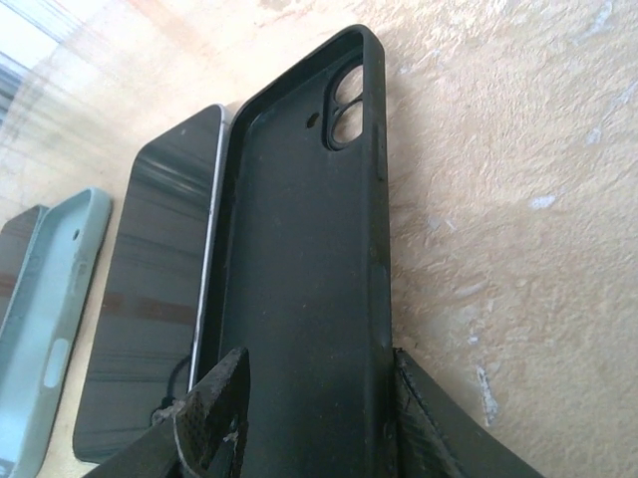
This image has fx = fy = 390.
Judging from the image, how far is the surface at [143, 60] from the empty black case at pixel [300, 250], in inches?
9.6 in.

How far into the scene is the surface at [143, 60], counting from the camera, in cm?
28.7 cm.

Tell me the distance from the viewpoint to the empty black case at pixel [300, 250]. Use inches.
4.9 in.

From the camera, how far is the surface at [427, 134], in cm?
12.0 cm.

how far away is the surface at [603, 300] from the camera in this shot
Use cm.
8.0 cm.

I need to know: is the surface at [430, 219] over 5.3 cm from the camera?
Yes.

